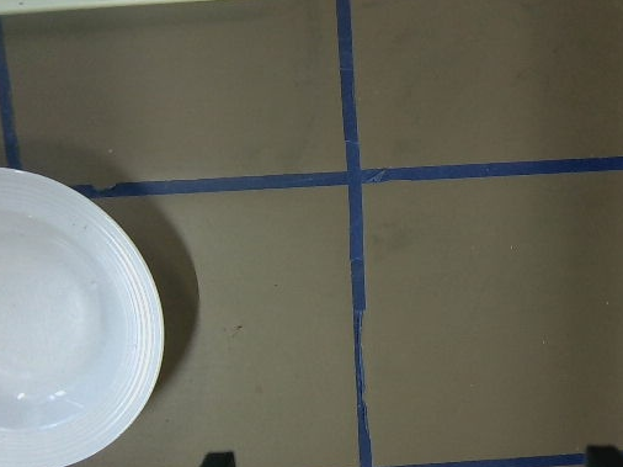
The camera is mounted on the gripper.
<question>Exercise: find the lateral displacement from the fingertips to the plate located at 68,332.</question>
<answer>Left: 23.6cm.</answer>
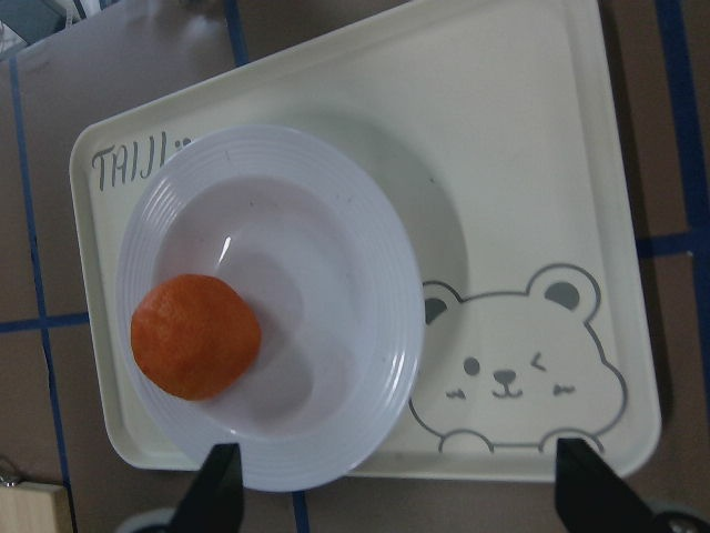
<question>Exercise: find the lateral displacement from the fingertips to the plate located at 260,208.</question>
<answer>Left: 7.6cm.</answer>
